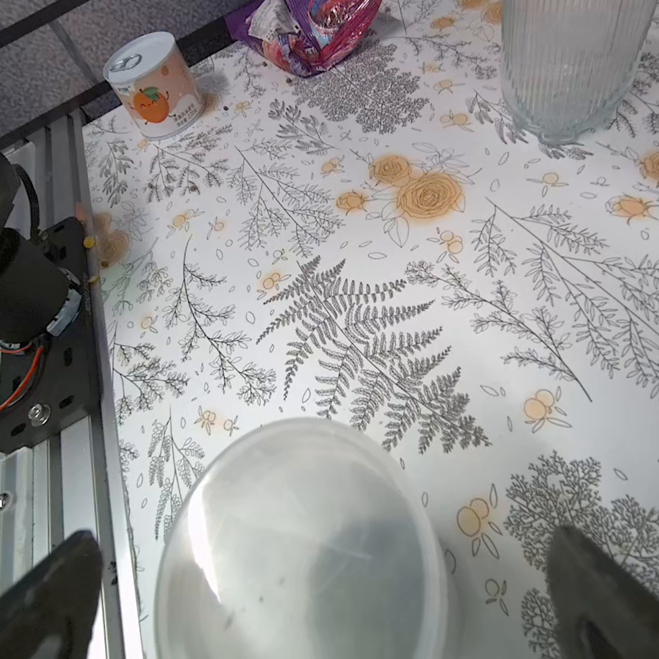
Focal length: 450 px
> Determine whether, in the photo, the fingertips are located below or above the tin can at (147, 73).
below
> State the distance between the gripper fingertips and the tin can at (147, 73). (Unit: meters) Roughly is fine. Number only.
0.43
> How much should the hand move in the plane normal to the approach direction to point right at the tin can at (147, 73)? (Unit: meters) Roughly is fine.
left: 0.16, up: 0.07
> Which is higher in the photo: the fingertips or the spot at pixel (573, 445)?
the spot at pixel (573, 445)
